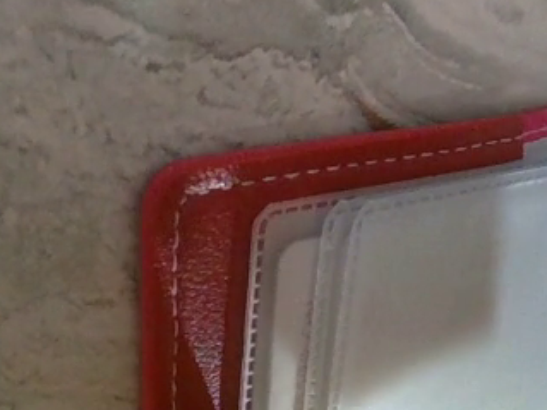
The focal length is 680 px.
how far away is point (186, 19) from the camera in this shot
I need it in mm. Return JSON. Answer: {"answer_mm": 68}
Tell me how far into the scene point (201, 342) sits, measured from the camera. I need it in mm. Return JSON. Answer: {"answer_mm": 82}
Point (26, 67) or point (465, 175): which one is farther away from the camera? Return JSON. Answer: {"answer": "point (465, 175)"}
Measure the straight-line distance from point (26, 67) to point (186, 19). I need it in mm. Return JSON. Answer: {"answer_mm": 17}
How far does point (527, 253) lie from the point of view of this shot, in mm? Return JSON. Answer: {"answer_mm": 112}
what depth is point (417, 244) at
I need it in mm. Return JSON. Answer: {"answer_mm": 96}
Length of the straight line joining point (201, 342) and point (527, 253), in mm? Return JSON. Answer: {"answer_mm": 58}
I'm checking: point (439, 268) further than 80 mm from the camera? Return JSON. Answer: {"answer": true}
